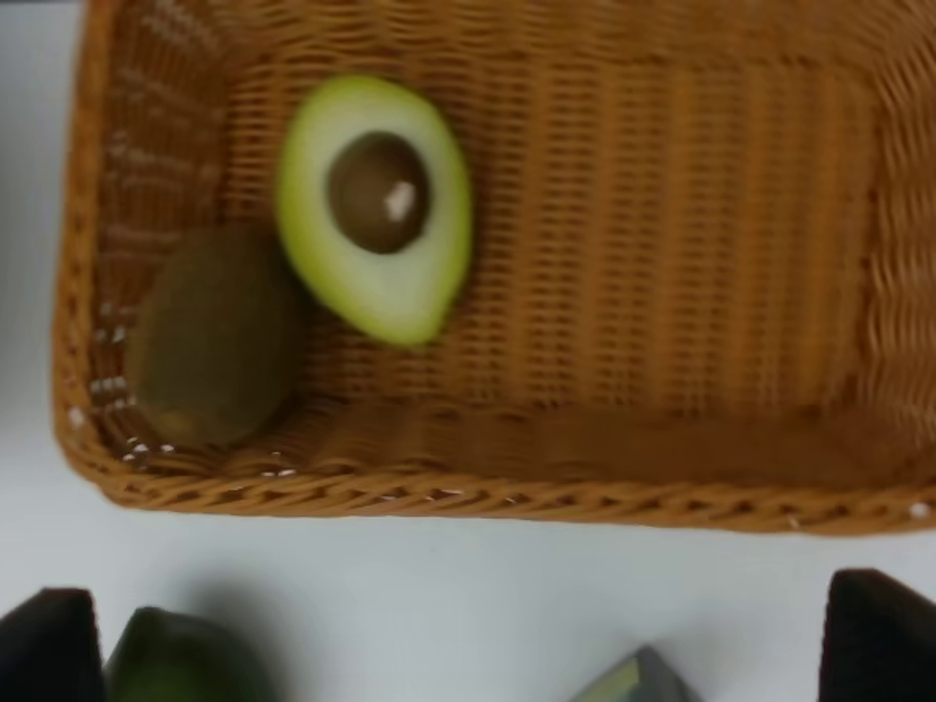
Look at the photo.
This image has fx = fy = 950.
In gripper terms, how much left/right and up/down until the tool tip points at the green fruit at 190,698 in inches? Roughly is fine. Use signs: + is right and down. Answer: [-3, 5]
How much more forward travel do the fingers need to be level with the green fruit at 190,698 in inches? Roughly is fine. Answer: 6
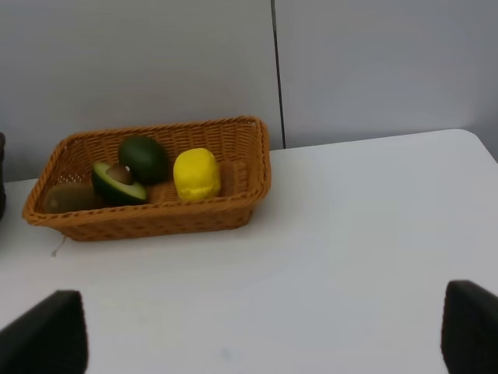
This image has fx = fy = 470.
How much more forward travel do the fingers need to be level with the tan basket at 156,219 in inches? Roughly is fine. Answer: 16
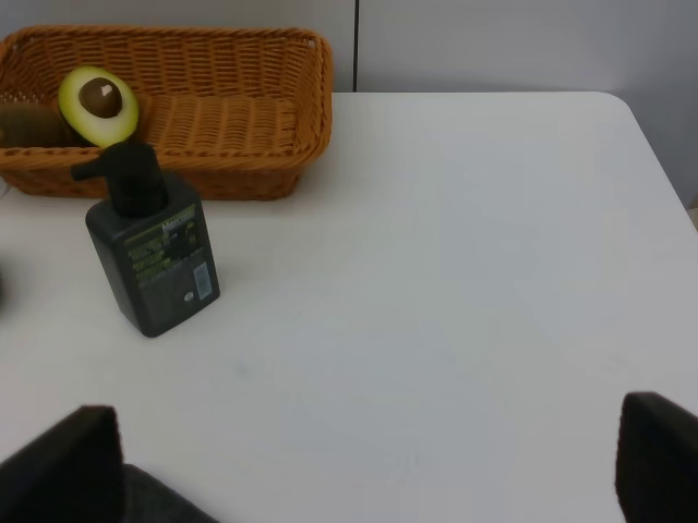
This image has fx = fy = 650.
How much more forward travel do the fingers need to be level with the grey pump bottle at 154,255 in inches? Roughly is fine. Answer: 11
